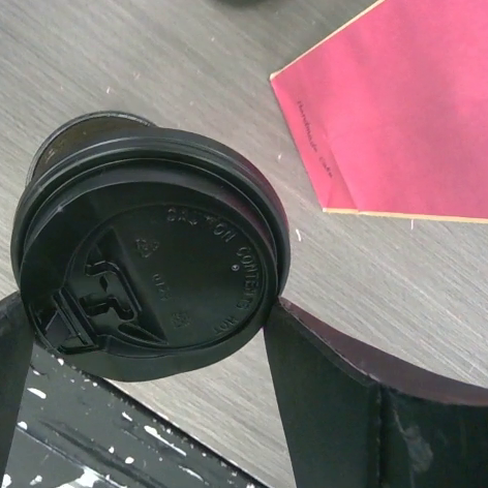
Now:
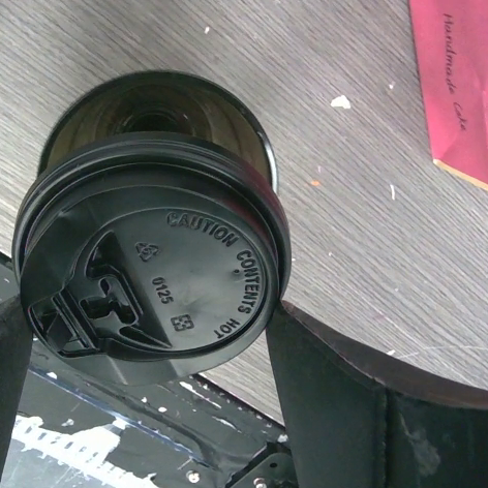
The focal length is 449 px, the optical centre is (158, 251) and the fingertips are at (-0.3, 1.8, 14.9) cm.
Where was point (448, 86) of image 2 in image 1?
[312, 147]
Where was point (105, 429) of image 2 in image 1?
[73, 487]
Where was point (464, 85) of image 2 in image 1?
[320, 142]
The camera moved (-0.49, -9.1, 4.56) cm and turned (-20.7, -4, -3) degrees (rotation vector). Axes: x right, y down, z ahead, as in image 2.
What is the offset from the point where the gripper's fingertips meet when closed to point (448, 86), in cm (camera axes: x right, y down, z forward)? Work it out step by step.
Match in image 1: (312, 147)
Lens distortion: small
Without the rotation = (312, 147) rotated by (20.7, 4, 3) degrees = (389, -44)
Disparity in y = -44 − 86 = -130 px
Pixels from centre = -44 − 251 = -295 px
Depth = (focal length × move down − pixels from centre × move ahead) / disparity = (449 × (-9.1) − (-295) × 4.56) / (-130) = (-4085.9 − (-1345.2)) / (-130) = -2740.7 / (-130) = 21.1 cm
Right of the camera ≈ 13.8 cm
Down from the camera ≈ -7.9 cm
From the fingertips = (right, down, depth) − fingertips = (13.8, -7.9, 21.1) − (-0.3, 1.8, 14.9) = (14.1, -9.7, 6.2) cm
Would closing now pinch that exact spot? no
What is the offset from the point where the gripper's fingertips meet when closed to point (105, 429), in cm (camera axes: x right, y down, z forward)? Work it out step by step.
Match in image 1: (73, 487)
Lens distortion: small
Without the rotation = (73, 487) rotated by (20.7, 4, 3) degrees = (106, 302)
Disparity in y = 302 − 429 = -127 px
Pixels from centre = 302 − 251 = 51 px
Depth = (focal length × move down − pixels from centre × move ahead) / disparity = (449 × (-9.1) − 51 × 4.56) / (-127) = (-4085.9 − 232.56) / (-127) = -4318.46 / (-127) = 34.0 cm
Right of the camera = (x − centre x) × depth / focal length = (105 − 158) × 34.0 / 449 = -4.0 cm
Down from the camera = (y − centre y) × depth / focal length = (429 − 251) × 34.0 / 449 = 13.5 cm
From the fingertips = (right, down, depth) − fingertips = (-4.0, 13.5, 34.0) − (-0.3, 1.8, 14.9) = (-3.7, 11.7, 19.1) cm
Would closing now pinch that exact spot? no
